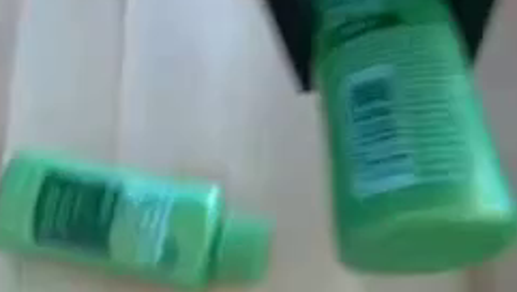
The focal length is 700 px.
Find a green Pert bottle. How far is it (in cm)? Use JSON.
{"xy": [421, 192], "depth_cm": 13.8}
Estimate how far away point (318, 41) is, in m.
0.17
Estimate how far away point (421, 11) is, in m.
0.16
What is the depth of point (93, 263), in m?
0.24
